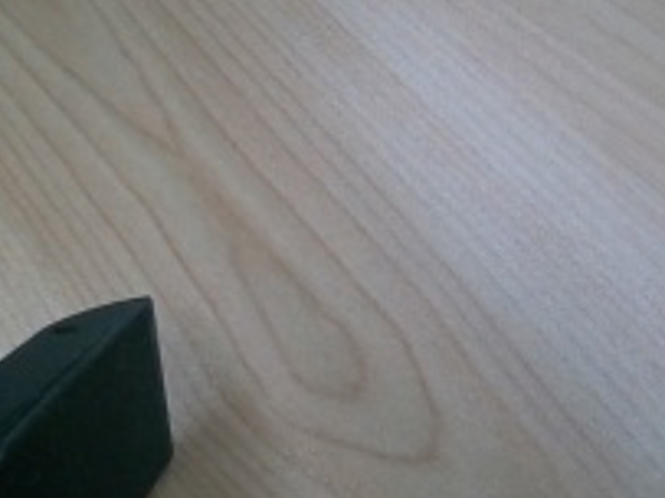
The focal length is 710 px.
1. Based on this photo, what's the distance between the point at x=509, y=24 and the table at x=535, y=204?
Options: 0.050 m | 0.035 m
0.050 m
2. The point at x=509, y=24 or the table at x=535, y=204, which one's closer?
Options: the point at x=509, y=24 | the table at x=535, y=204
the table at x=535, y=204
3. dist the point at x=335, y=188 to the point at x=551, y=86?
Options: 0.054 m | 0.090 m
0.054 m
